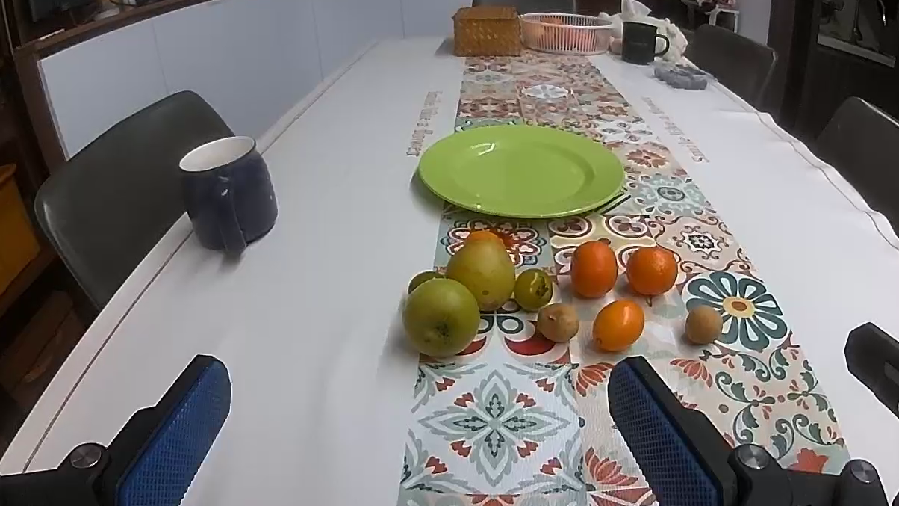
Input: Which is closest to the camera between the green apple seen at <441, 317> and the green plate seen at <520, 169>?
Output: The closer one is the green apple.
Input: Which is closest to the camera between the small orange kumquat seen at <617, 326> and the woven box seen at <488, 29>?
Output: The closer one is the small orange kumquat.
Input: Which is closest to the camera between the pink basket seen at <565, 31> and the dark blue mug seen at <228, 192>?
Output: The closer one is the dark blue mug.
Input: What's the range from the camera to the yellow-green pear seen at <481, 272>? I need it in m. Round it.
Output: It's 0.30 m away.
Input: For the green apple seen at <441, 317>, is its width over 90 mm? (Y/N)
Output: N
